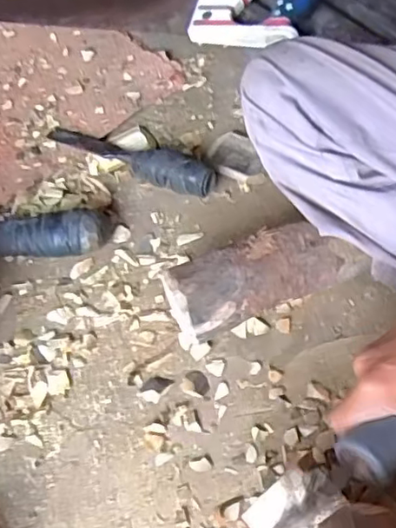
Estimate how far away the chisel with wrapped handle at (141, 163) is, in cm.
63.6
